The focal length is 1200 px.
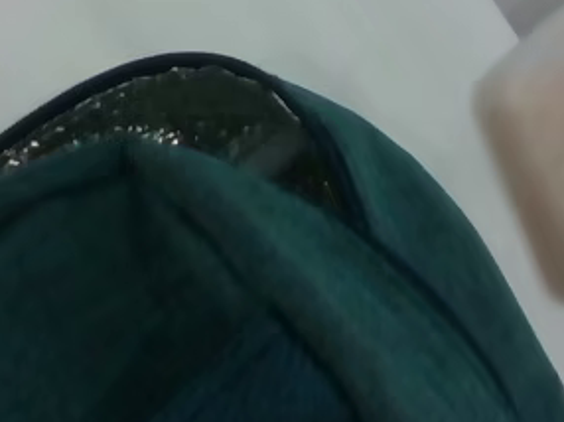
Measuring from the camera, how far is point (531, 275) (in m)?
0.714

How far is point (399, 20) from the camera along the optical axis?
75.1 cm

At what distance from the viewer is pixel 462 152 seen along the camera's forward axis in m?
0.726

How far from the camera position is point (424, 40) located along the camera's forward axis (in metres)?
0.766

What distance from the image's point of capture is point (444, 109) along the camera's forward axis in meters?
0.737

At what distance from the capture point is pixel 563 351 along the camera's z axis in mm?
691

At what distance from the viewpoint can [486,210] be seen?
710 millimetres

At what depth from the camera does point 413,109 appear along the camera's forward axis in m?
0.704
